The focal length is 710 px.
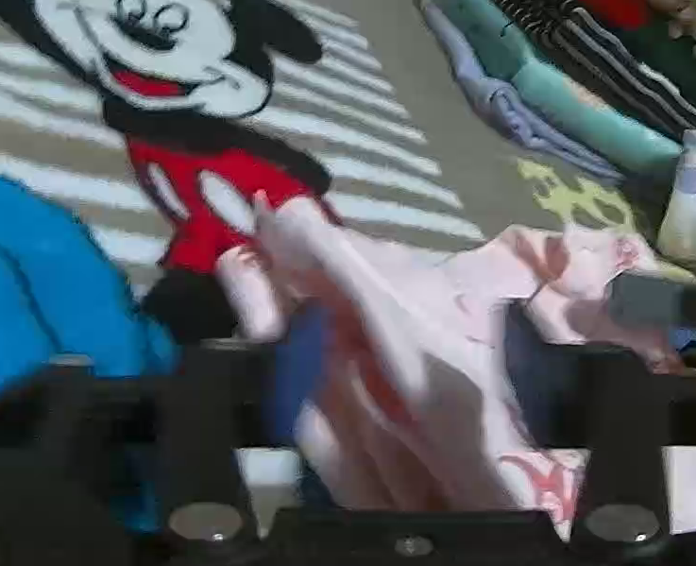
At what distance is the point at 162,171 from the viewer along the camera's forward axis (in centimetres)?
21.5

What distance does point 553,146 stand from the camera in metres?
0.458

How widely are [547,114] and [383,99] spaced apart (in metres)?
0.142

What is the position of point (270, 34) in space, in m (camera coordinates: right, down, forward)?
(-0.040, -0.121, 0.332)

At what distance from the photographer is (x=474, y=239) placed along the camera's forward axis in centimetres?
30.1

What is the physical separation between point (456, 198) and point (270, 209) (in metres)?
0.118

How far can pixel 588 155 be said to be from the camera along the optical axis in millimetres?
475

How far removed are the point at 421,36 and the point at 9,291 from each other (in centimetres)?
40.6

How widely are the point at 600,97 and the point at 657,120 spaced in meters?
0.054

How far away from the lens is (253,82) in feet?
0.945

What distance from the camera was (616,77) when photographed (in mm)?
429

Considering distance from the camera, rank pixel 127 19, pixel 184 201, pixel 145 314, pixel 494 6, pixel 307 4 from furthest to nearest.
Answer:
pixel 494 6, pixel 307 4, pixel 127 19, pixel 184 201, pixel 145 314

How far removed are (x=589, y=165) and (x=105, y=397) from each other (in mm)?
451

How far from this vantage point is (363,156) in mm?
297

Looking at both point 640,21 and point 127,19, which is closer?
point 127,19

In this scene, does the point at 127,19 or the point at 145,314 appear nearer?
the point at 145,314

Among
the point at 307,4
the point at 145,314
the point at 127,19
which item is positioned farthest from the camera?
the point at 307,4

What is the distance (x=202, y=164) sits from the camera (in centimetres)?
22.9

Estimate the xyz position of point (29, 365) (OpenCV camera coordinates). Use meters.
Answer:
(-0.069, 0.020, 0.142)

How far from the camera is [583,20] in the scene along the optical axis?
0.397 metres

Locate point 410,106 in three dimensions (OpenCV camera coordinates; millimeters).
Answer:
(34, -96, 374)

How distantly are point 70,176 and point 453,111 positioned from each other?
270 millimetres
